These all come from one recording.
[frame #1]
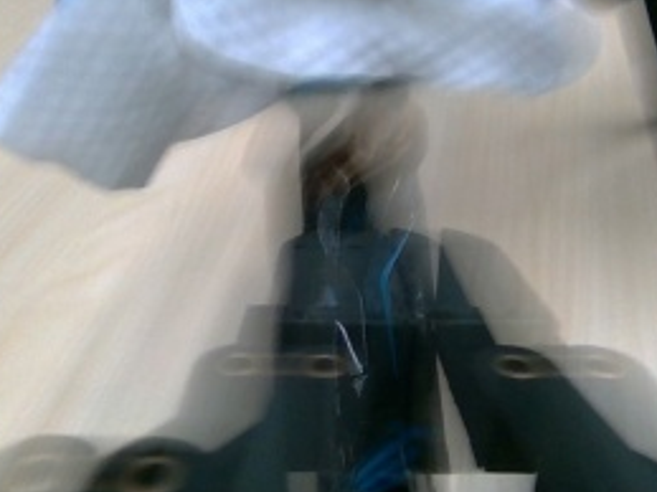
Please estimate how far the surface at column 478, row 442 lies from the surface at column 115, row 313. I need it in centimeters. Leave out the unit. 18
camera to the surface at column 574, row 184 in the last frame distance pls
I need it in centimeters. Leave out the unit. 26
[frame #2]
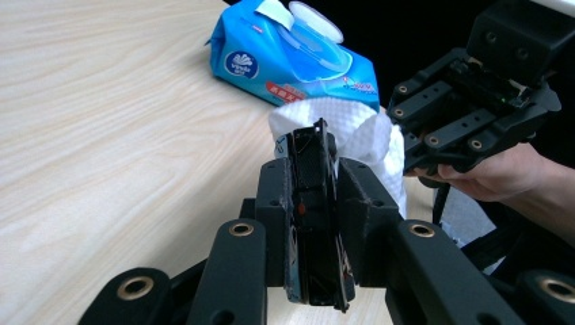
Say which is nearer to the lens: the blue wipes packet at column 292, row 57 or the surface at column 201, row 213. surface at column 201, row 213
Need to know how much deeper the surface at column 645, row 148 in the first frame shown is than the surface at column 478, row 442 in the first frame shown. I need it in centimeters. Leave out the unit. 20
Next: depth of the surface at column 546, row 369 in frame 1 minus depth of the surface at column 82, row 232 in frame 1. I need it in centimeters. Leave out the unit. -18
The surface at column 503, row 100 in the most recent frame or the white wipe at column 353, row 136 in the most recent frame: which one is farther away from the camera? surface at column 503, row 100 in the most recent frame
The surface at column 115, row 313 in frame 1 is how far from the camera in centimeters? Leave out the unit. 22
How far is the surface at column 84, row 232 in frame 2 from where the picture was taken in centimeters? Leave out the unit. 17
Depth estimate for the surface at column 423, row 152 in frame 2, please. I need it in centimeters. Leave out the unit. 16
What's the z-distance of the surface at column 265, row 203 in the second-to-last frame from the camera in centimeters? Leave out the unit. 25
